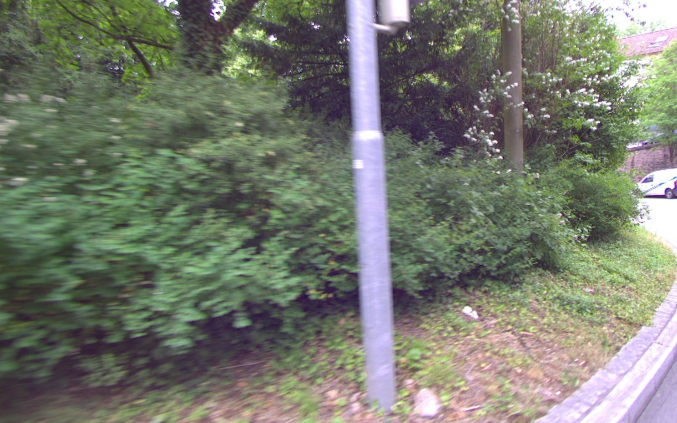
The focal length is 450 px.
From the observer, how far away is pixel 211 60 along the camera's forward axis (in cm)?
398

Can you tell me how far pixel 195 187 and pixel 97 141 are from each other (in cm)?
91

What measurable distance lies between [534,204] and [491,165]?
83 cm

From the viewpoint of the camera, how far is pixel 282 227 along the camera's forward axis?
10.6 feet

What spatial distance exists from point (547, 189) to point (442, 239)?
2766mm

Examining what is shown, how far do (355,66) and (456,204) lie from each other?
2738 millimetres

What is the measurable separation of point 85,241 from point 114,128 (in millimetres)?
1290

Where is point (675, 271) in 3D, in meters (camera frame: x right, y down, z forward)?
(5.34, 0.92, 6.92)

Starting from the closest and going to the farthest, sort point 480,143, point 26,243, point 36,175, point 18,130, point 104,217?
point 26,243 < point 104,217 < point 36,175 < point 18,130 < point 480,143

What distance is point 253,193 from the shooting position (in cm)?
328

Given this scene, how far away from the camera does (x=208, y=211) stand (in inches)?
121

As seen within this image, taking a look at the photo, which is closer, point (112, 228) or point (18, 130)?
point (112, 228)

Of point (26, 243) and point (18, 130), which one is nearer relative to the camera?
point (26, 243)

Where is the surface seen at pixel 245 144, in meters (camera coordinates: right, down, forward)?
(-0.63, -0.45, 3.13)

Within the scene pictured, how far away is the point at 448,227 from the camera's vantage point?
454 centimetres

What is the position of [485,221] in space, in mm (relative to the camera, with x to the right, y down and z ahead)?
(1645, 106, 4980)

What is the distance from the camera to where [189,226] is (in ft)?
10.1

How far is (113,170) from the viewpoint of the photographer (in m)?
2.70

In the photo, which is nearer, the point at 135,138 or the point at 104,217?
the point at 104,217

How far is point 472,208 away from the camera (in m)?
4.85

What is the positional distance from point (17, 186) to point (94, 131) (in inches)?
22.1

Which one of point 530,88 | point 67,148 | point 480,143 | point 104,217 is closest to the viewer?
point 104,217

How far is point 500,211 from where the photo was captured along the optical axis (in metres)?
5.58
